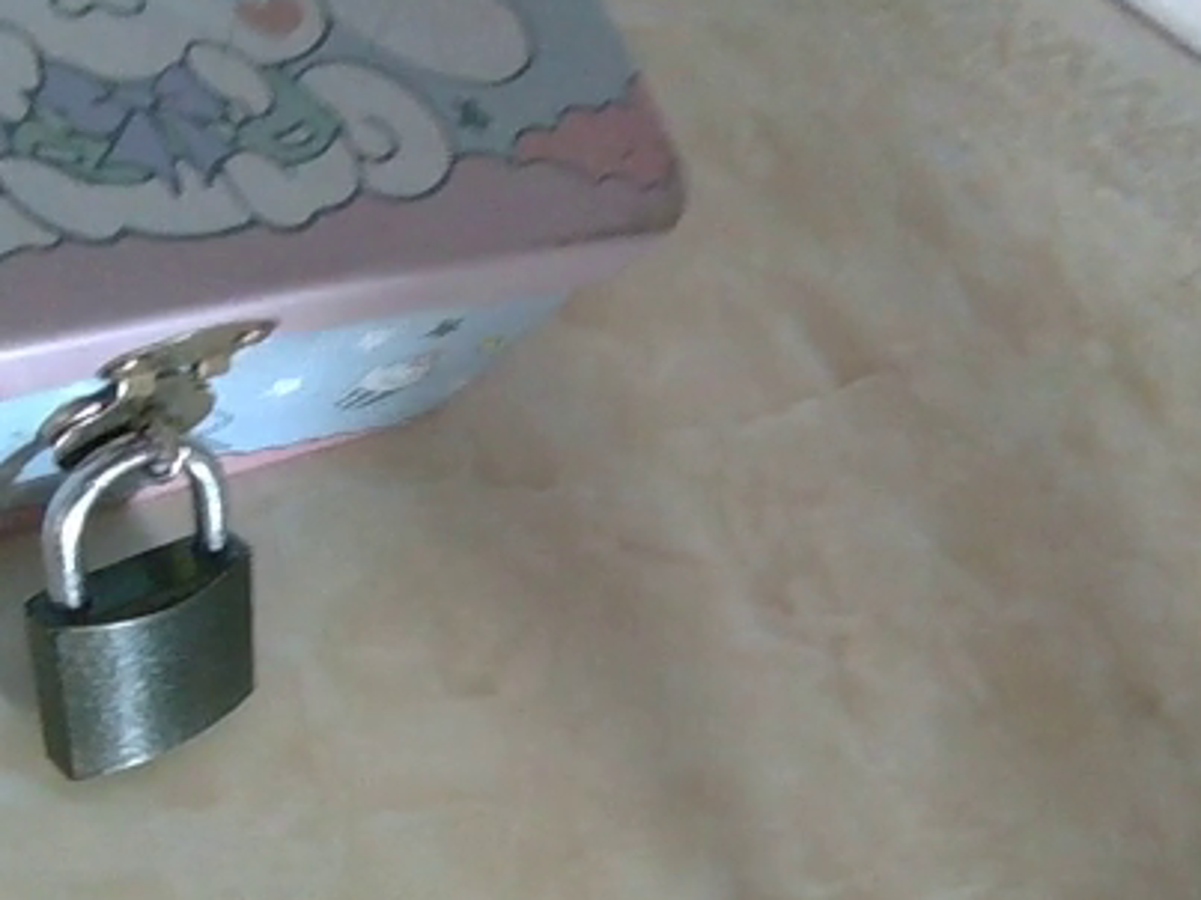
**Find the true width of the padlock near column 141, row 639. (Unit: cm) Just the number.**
3

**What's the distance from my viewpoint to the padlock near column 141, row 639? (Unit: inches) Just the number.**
6

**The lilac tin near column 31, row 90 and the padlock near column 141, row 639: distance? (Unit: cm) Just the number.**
7

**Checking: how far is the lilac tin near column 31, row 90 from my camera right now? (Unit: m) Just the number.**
0.12

